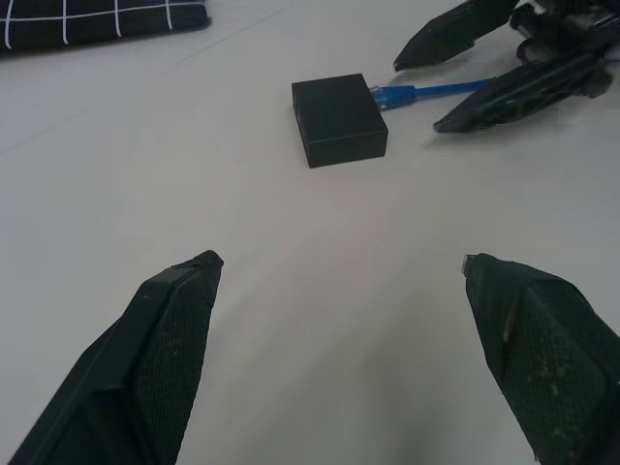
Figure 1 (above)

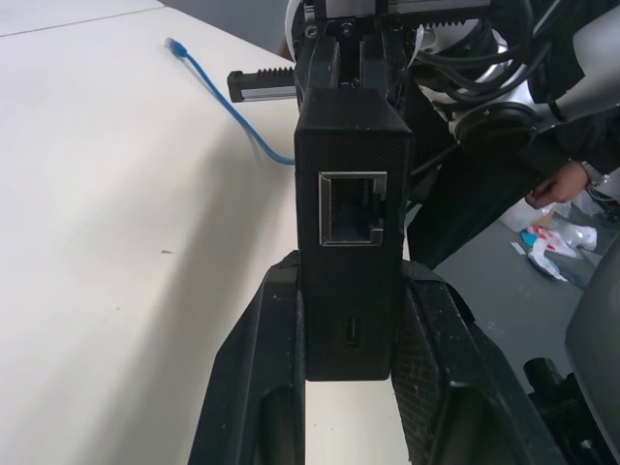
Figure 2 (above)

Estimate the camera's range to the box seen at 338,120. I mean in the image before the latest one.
Maybe 20.4 cm.
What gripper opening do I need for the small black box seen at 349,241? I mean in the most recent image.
Roughly 2.0 cm.
